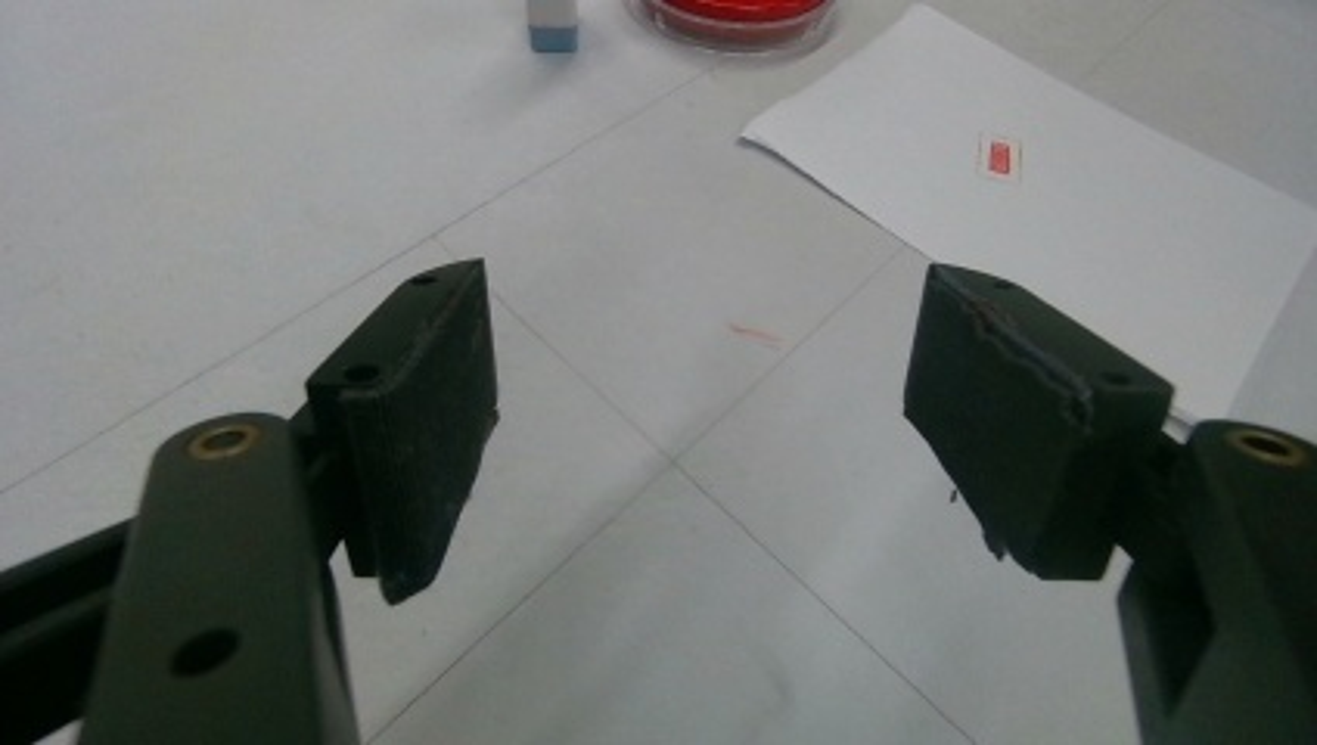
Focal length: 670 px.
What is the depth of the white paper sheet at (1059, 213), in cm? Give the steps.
Actual size: about 14.7 cm
Edges: (815, 85), (1268, 324)
Size in pixels = sqrt((1268 - 815)^2 + (324 - 85)^2) = 512 px
Distance from the camera = focal length * actual size / size in pixels = 670 * 14.7 / 512 = 19.2 cm
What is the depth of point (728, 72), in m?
0.23
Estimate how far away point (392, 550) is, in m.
0.08
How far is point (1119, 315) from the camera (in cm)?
18.1
